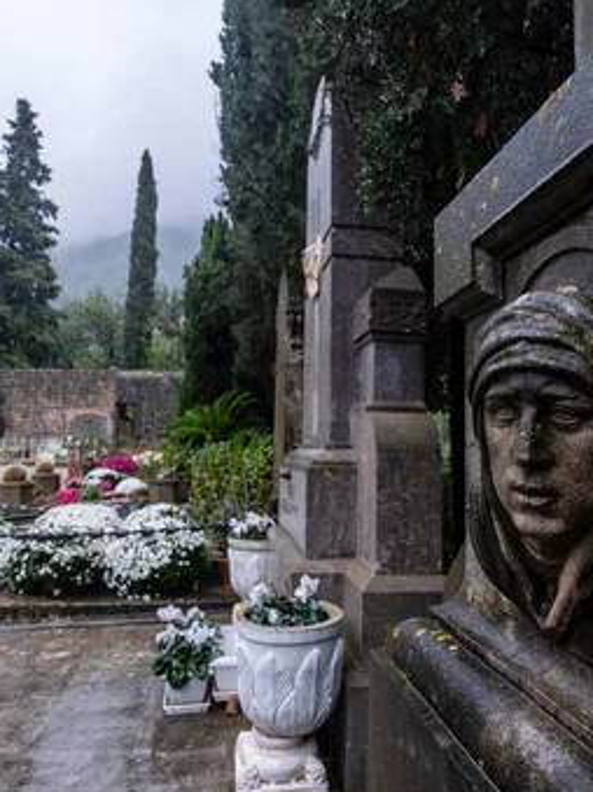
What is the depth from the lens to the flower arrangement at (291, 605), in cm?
287.9
